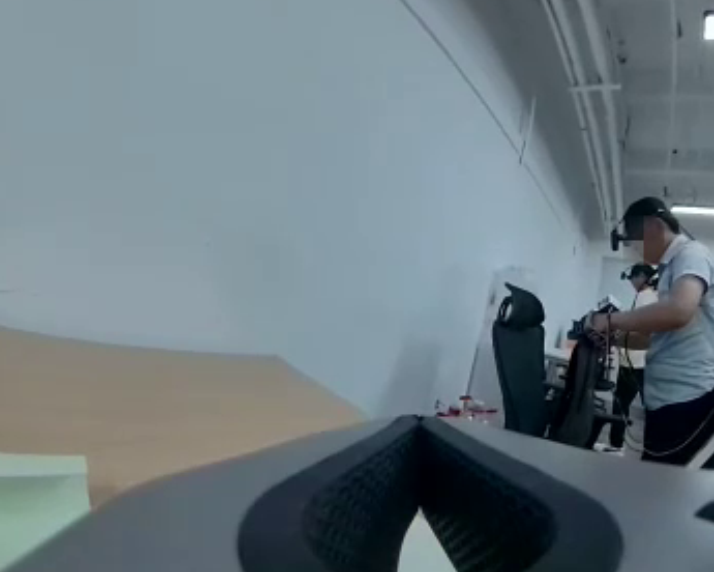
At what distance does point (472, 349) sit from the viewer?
5.919 ft

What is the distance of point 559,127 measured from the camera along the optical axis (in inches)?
99.94

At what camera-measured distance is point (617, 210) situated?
3.258m

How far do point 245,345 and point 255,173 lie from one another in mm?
454

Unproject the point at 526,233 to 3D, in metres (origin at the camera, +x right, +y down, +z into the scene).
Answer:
(1.320, -0.409, 2.191)

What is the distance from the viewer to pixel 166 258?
684 millimetres

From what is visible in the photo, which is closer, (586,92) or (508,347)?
(508,347)

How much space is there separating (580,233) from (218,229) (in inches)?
181.75

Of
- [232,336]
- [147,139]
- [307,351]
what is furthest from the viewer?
[307,351]

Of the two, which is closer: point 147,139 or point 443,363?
point 147,139

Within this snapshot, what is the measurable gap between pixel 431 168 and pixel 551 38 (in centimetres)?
243.7

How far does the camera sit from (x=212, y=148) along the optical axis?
701 mm

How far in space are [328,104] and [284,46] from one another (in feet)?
0.698

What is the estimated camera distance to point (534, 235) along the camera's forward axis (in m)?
2.343

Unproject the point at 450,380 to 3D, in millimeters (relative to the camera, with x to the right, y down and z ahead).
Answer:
(506, 535, 1666)

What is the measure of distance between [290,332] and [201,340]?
10.17 inches

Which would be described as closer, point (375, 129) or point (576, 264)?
point (375, 129)

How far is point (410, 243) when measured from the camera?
1254mm

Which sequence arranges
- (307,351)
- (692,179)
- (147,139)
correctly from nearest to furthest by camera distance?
(147,139) < (307,351) < (692,179)

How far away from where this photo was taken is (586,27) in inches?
46.17

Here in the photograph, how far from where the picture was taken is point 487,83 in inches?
58.98

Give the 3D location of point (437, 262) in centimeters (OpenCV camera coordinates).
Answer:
(36.9, -10.9, 140.2)

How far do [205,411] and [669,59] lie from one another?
408.3 centimetres
